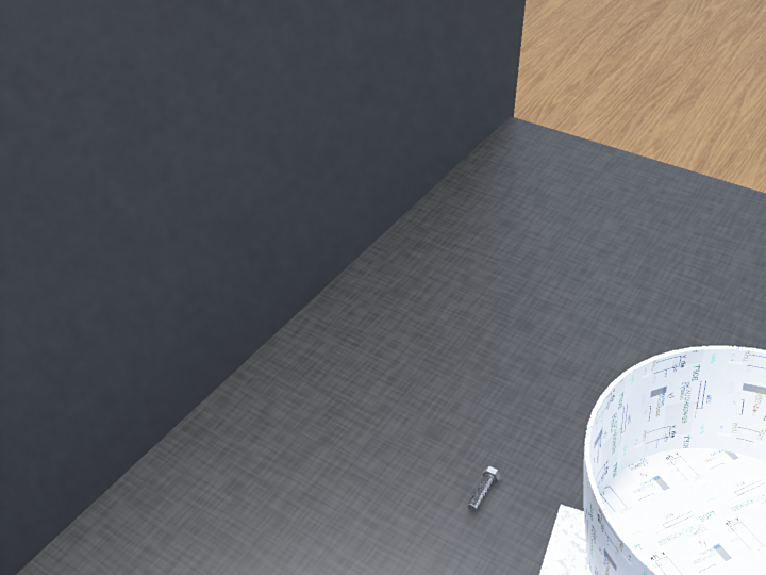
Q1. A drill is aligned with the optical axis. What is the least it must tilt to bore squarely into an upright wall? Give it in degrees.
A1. about 40 degrees

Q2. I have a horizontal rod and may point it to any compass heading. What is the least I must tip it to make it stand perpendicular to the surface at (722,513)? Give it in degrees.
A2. about 90 degrees

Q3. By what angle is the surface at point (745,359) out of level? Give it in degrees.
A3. about 86 degrees

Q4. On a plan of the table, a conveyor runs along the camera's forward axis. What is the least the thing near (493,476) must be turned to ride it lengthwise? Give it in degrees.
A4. about 30 degrees

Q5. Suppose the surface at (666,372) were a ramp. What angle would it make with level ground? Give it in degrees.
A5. about 84 degrees

